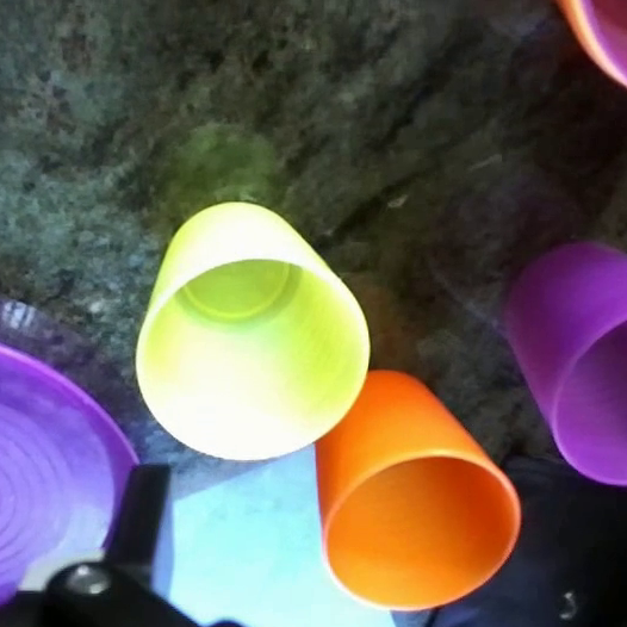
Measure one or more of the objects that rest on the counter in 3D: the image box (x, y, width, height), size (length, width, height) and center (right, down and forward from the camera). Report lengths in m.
yellow plastic cup: [136, 203, 234, 257]; [0.075, 0.075, 0.083]; [-0.026, -0.001, 0.325] m

